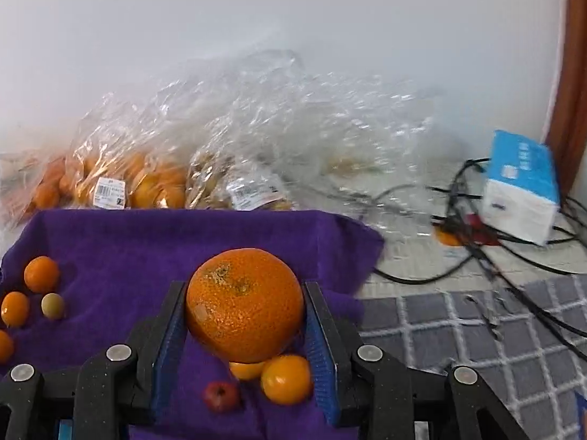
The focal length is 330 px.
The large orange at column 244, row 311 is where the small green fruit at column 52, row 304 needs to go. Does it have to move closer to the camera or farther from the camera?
closer

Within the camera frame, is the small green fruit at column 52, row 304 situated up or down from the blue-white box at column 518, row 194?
down

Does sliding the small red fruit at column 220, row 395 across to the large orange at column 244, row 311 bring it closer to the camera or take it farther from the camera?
closer

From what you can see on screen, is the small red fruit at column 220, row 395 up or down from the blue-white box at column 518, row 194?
down

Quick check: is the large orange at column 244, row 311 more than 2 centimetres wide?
Yes.

